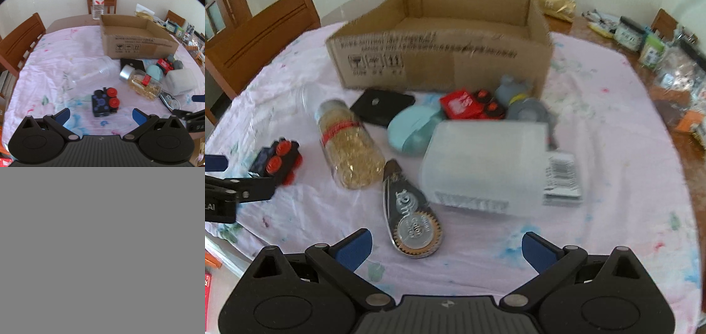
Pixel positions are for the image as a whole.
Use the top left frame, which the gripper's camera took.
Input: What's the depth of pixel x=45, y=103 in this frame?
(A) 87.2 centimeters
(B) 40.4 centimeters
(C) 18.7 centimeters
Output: (C) 18.7 centimeters
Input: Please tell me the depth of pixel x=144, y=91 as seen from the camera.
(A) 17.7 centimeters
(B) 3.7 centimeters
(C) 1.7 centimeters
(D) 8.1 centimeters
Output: (A) 17.7 centimeters
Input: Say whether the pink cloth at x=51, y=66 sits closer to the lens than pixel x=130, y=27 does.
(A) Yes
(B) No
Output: (A) Yes
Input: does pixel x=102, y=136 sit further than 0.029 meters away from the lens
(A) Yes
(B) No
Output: (A) Yes
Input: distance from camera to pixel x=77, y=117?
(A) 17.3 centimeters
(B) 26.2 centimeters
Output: (A) 17.3 centimeters
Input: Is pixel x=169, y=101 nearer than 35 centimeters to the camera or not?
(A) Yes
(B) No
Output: (A) Yes
